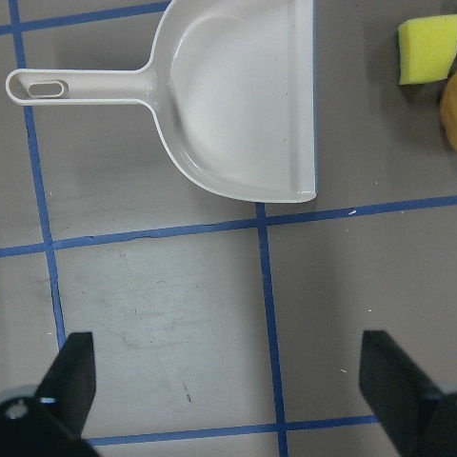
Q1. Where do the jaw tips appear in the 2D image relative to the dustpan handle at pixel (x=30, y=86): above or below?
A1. below

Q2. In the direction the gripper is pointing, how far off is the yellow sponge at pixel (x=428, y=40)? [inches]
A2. 12.4

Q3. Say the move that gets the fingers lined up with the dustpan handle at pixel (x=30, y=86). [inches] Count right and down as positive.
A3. (-6.5, -4.4)

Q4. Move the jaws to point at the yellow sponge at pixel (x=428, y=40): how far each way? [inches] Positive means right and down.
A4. (+8.2, -6.3)

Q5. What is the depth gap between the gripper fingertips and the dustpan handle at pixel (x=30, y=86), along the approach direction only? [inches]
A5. 10.3

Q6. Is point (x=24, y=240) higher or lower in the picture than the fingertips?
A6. higher

